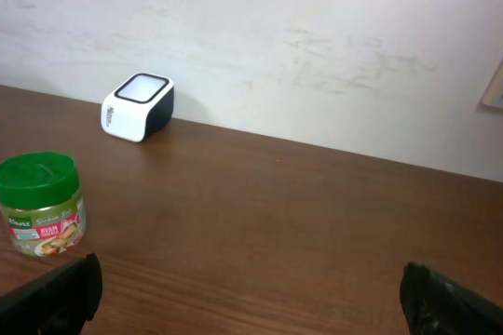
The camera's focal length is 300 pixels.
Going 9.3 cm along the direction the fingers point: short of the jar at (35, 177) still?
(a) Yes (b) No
(a) Yes
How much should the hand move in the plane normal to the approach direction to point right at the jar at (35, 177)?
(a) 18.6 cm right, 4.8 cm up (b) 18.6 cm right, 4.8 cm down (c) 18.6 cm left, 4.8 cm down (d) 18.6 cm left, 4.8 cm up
(c) 18.6 cm left, 4.8 cm down
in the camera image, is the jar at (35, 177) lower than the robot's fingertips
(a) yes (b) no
(b) no
